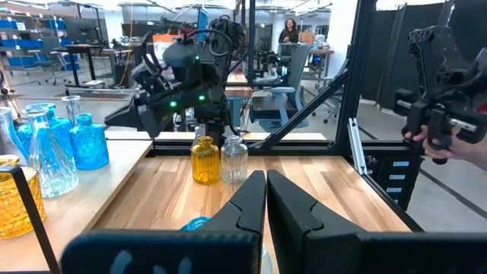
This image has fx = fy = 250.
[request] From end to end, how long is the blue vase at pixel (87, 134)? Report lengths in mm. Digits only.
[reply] 117
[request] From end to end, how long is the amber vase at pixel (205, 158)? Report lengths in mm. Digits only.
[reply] 105
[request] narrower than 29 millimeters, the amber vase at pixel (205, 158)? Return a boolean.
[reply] False
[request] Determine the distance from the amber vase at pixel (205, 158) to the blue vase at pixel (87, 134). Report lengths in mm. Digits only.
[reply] 241
